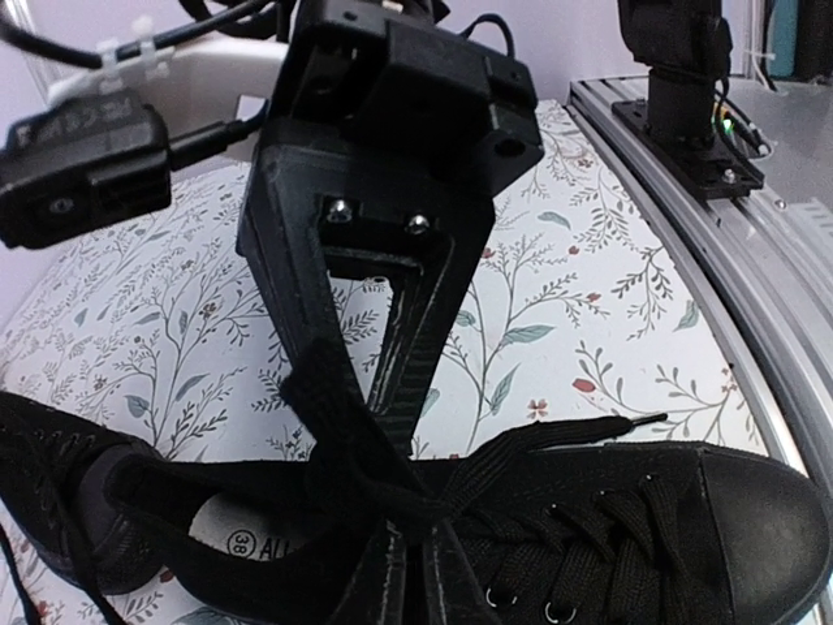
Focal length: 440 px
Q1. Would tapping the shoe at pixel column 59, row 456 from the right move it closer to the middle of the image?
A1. No.

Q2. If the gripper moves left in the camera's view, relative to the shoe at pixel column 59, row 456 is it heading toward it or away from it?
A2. Toward it.

